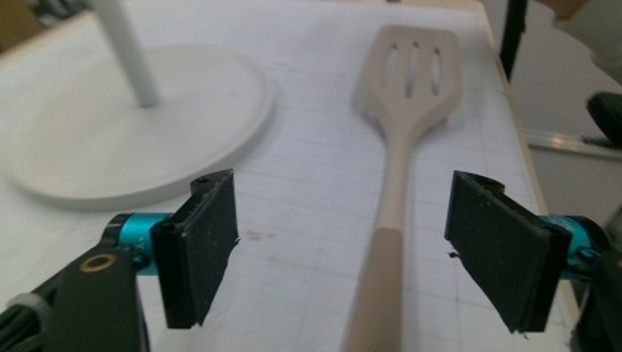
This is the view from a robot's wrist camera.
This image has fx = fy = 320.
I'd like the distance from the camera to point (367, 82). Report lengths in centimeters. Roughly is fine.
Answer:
25 cm
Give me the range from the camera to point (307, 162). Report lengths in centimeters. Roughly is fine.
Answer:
23 cm
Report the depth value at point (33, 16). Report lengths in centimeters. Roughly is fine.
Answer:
170 cm
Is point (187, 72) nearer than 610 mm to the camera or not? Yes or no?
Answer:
Yes
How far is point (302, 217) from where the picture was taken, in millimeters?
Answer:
193 mm
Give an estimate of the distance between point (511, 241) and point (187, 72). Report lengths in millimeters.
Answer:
292 mm
